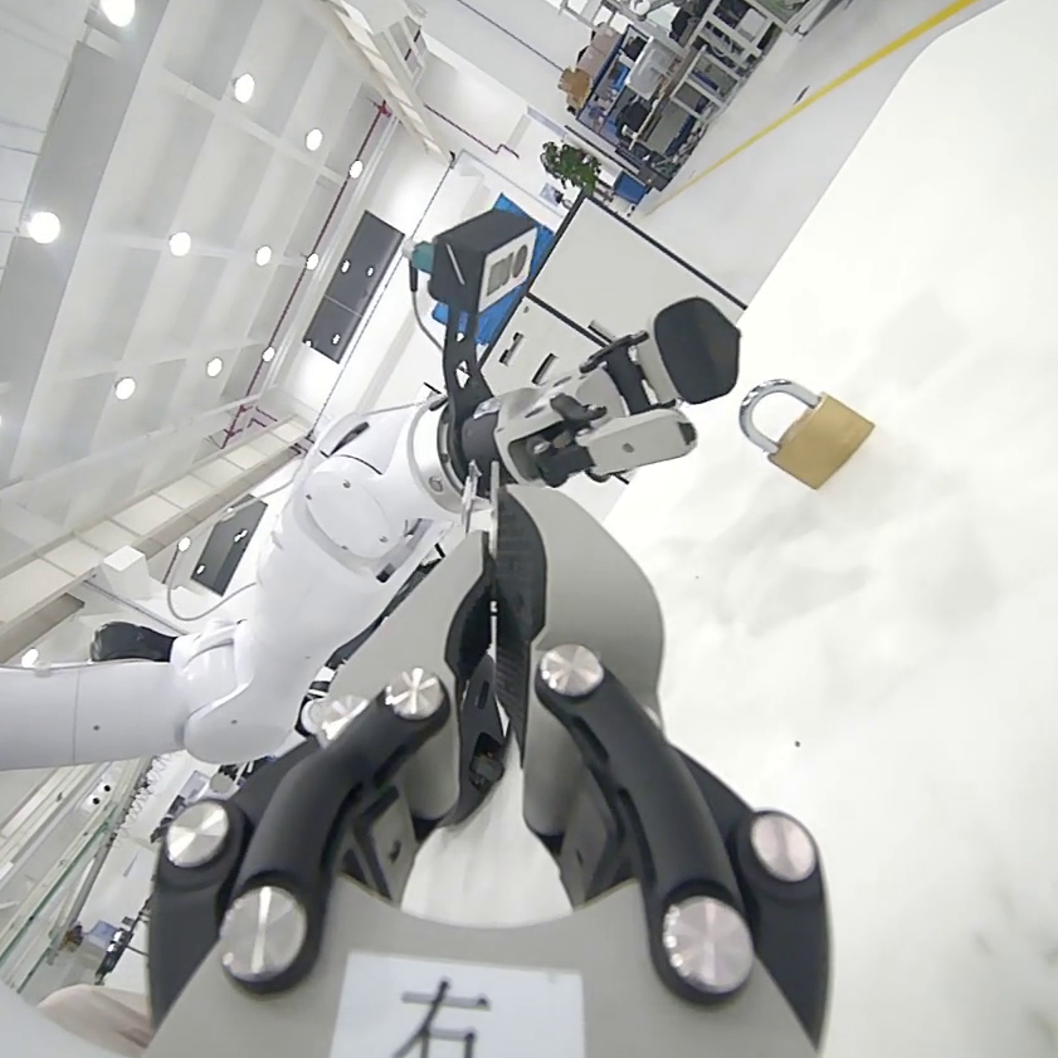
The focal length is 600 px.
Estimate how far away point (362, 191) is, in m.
5.97
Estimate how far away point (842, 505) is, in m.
0.30
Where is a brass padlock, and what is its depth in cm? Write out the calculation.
Location: (825, 432)
Opposite edges: (775, 463), (820, 395)
Size in pixels = √((820 − 775)² + (463 − 395)²) = 82 px
Physical size ≈ 4.1 cm
Distance = focal length × physical size ÷ size in pixels = 600 × 4.1 ÷ 82 = 30.0 cm
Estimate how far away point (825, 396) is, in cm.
30.7
